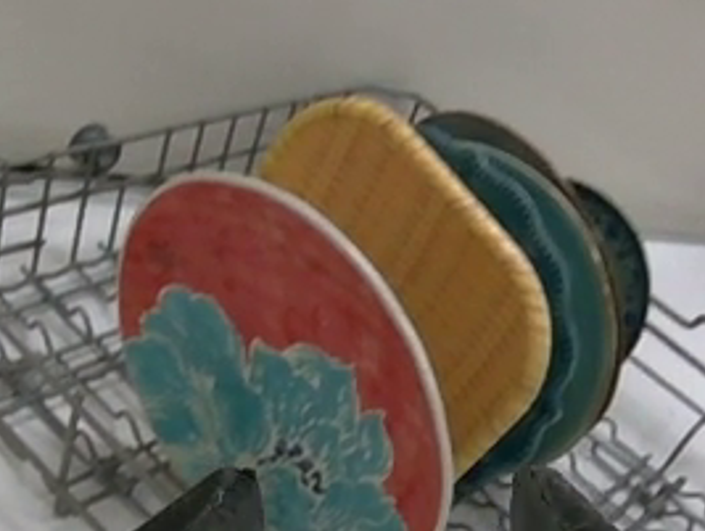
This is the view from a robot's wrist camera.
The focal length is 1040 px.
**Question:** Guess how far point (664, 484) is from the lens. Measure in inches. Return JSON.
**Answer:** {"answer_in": 26.9}

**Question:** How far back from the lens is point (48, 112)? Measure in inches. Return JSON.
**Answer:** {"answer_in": 28.9}

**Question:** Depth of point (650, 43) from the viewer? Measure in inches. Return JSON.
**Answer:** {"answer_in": 34.3}

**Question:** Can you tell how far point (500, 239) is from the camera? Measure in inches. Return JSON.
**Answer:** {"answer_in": 19.2}

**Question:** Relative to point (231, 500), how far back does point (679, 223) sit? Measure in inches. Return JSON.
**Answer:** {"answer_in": 35.3}

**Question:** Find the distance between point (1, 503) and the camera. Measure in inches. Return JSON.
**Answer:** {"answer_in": 20.4}

